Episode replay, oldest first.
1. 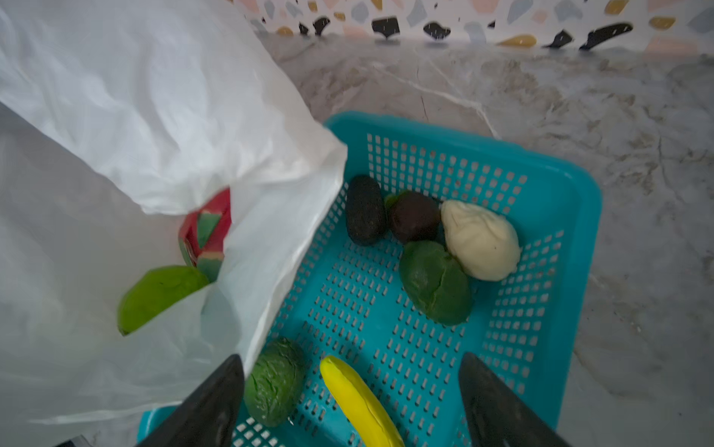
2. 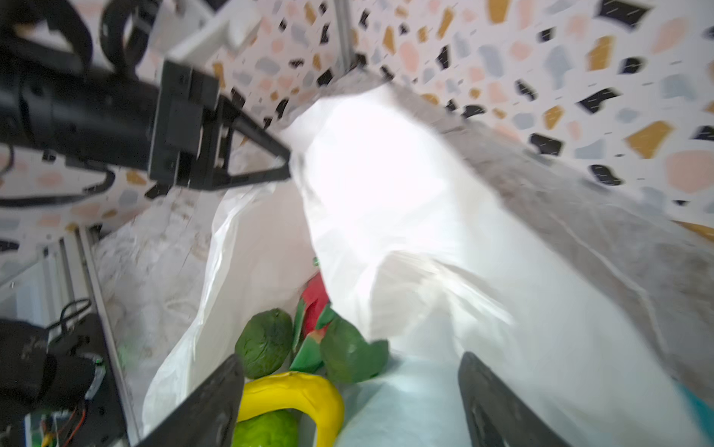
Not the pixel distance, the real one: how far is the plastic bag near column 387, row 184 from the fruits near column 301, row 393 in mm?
212
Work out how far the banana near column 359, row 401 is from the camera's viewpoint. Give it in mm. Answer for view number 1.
238
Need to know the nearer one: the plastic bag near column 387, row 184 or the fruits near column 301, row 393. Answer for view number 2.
plastic bag
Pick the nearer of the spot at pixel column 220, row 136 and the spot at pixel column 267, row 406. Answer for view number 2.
spot at pixel column 220, row 136
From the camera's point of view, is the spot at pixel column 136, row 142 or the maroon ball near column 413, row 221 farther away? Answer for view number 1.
maroon ball near column 413, row 221
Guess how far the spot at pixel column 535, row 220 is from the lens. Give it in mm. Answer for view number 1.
244
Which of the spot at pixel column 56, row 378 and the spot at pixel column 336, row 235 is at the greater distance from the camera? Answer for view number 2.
spot at pixel column 56, row 378
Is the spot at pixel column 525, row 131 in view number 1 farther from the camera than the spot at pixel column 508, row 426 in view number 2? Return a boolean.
True
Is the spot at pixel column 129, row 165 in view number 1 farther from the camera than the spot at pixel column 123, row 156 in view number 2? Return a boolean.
False
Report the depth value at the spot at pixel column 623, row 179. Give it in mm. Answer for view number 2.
422
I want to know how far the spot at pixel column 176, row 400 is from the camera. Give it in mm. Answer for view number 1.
136
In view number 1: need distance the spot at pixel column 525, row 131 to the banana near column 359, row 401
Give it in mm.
374
